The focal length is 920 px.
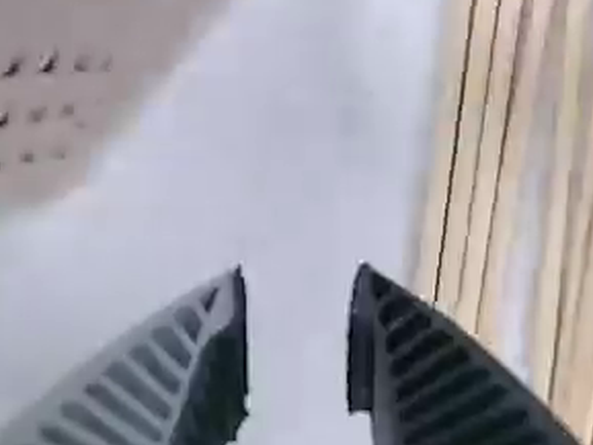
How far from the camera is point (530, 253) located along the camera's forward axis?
25.5 cm

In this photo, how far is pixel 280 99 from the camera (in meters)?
0.266

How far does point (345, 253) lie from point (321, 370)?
3.5 centimetres

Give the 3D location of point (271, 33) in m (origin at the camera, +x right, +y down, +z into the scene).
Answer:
(-0.007, -0.055, 0.264)

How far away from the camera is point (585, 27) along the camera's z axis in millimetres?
239

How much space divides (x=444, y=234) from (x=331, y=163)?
0.038 meters

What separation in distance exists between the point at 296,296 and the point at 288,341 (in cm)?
1.3

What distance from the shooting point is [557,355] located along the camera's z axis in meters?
0.259

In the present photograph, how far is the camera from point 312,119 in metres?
0.265

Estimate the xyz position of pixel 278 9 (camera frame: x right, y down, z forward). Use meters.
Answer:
(-0.005, -0.062, 0.263)

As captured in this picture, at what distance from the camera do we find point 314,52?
26.2cm

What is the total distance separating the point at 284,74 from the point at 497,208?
2.81 inches

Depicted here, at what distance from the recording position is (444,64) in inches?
9.95

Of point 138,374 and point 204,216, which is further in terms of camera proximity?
point 204,216

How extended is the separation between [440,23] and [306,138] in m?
0.050

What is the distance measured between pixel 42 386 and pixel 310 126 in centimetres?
11.9

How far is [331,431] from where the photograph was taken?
274mm

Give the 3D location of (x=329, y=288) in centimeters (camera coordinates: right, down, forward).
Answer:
(1.0, 1.9, 27.0)

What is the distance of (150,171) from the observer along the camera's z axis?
0.279 m

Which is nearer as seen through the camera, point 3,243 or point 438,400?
point 438,400

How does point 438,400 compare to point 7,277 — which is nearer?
point 438,400
